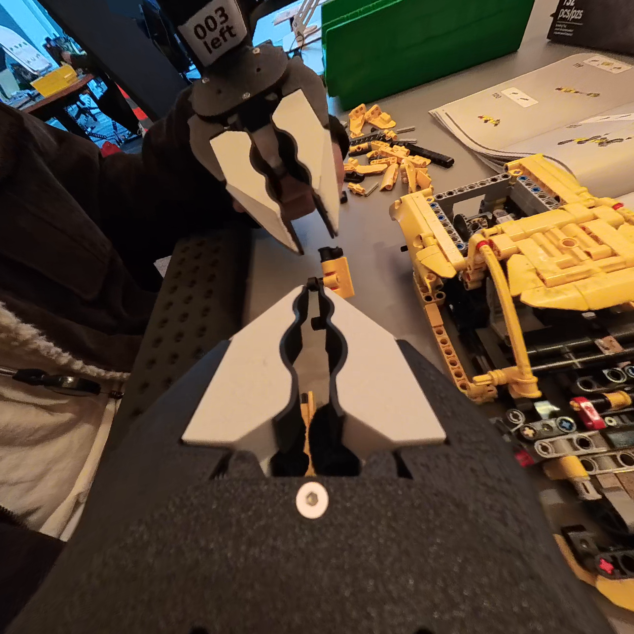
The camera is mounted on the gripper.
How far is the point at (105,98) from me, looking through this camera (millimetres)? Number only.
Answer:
2629
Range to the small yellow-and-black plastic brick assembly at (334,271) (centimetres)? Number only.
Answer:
15.6
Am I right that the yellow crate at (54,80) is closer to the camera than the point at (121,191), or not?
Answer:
No.
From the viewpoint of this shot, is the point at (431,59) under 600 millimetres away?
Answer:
Yes.
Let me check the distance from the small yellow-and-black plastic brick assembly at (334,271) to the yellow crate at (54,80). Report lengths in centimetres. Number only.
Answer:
369.1
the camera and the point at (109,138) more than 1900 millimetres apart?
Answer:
Yes.
